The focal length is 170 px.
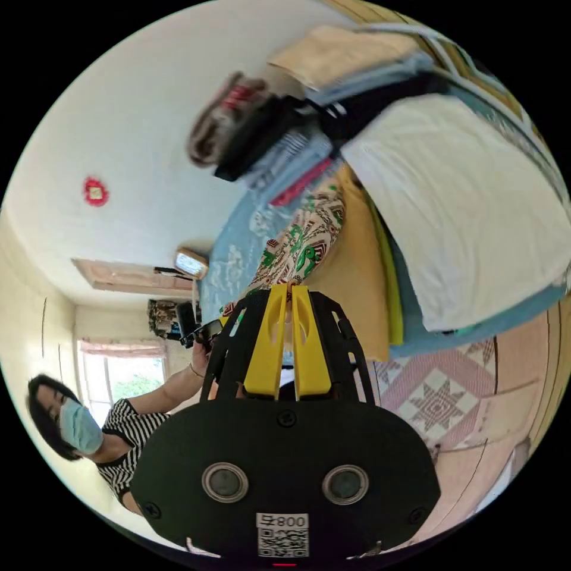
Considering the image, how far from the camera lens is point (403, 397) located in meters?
0.715

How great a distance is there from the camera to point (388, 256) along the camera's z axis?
0.295 metres

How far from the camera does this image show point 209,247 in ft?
5.353

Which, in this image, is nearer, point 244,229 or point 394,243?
point 394,243

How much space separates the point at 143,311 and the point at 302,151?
439.4 cm

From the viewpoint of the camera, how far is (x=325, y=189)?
34.5 centimetres

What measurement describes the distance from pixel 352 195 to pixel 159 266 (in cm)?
229.2

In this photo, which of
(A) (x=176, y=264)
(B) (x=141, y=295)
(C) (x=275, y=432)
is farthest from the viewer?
(B) (x=141, y=295)

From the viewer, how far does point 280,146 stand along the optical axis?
0.396 m

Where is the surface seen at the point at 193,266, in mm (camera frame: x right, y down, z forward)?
(-1132, -278, 1776)

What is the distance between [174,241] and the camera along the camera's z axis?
140.6cm

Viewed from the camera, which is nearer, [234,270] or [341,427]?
[341,427]

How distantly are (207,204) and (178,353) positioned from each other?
11.931 feet

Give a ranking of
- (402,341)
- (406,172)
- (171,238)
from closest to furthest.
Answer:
(406,172) < (402,341) < (171,238)

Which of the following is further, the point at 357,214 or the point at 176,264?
the point at 176,264

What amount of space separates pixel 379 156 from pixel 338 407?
1.164ft

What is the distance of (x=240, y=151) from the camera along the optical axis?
15.01 inches

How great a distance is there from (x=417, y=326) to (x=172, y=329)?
12.294 ft

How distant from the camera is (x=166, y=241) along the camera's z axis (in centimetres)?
137.1

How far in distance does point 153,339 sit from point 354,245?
437.3 cm

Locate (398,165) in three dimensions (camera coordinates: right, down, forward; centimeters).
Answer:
(17.3, -19.6, 18.3)

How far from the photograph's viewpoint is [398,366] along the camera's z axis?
0.777 metres

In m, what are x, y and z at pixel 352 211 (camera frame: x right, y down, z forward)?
(0.137, -0.169, 0.322)
